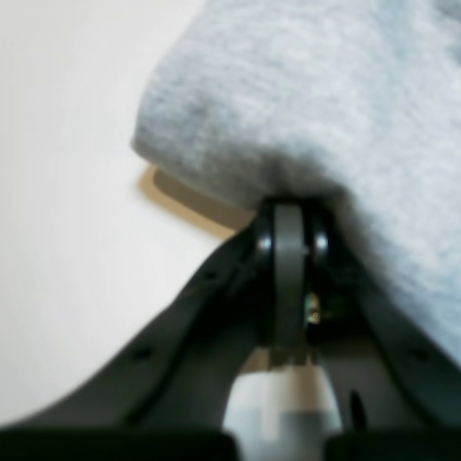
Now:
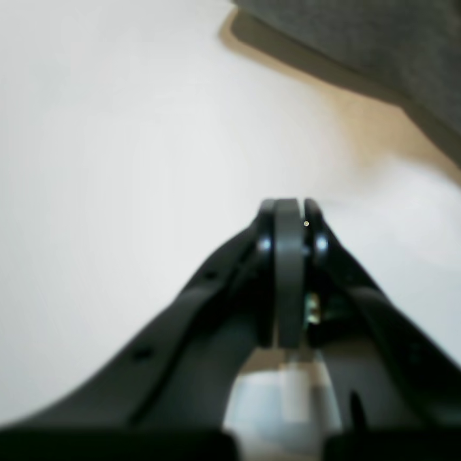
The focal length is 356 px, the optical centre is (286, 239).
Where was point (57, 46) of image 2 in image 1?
out of view
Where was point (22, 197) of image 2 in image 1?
out of view
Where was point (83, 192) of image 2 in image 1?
[15, 290]
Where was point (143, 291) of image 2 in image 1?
hidden
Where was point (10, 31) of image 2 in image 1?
out of view
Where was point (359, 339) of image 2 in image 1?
on the gripper
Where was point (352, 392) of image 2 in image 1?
on the gripper
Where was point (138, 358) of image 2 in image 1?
on the gripper
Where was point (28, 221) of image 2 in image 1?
out of view
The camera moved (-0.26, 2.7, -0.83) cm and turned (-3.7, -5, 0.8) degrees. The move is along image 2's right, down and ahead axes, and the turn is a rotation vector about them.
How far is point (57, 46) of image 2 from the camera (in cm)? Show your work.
Match in image 1: out of view, so can't triangulate
Depth by eye: about 13.3 cm
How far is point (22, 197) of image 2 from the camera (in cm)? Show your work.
Match in image 1: out of view, so can't triangulate
Depth by eye: about 13.2 cm
